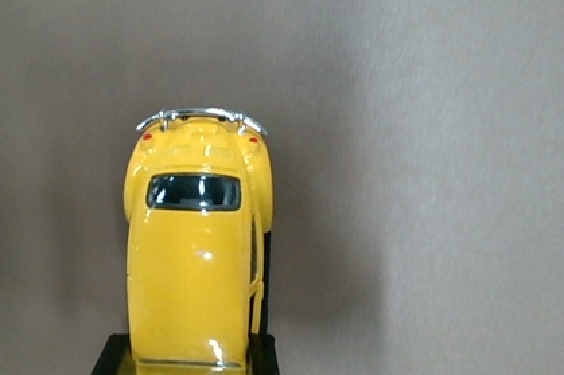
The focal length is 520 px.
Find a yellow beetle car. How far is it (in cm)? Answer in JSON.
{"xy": [198, 175], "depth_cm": 13.7}
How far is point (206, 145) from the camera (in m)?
0.140
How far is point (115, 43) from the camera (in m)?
0.172
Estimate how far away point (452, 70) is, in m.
0.160
